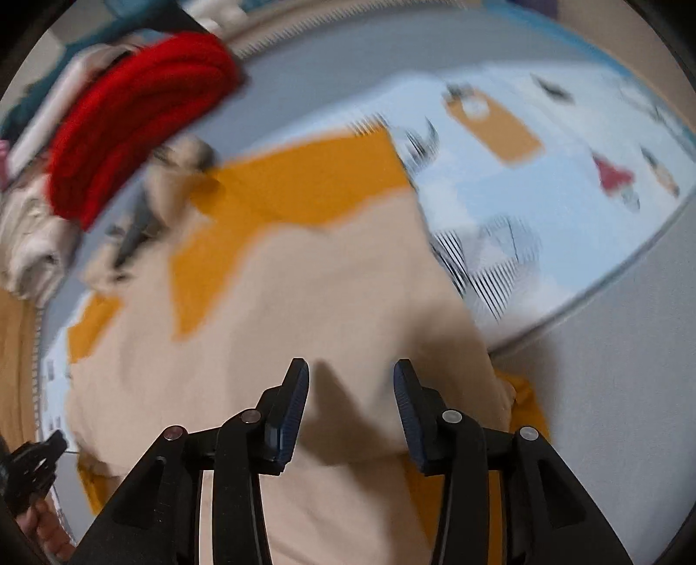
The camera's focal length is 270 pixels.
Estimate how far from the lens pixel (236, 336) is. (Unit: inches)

6.4

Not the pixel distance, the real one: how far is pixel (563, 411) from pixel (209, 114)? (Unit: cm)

69.5

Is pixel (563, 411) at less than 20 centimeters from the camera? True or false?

True.

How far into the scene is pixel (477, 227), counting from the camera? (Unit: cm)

17.4

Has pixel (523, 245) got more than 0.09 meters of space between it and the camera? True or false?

True.

